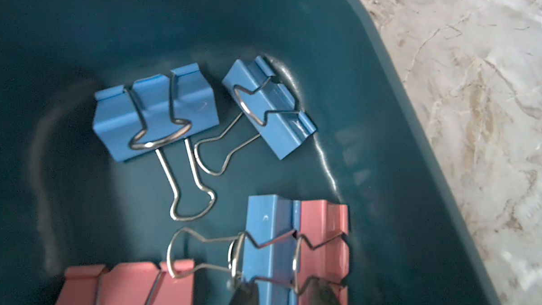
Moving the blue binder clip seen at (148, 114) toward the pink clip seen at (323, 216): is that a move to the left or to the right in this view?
right
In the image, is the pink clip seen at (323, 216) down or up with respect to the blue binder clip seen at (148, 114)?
down
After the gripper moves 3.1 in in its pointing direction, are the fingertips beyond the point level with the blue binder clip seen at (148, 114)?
yes
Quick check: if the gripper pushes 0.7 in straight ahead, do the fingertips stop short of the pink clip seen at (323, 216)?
yes
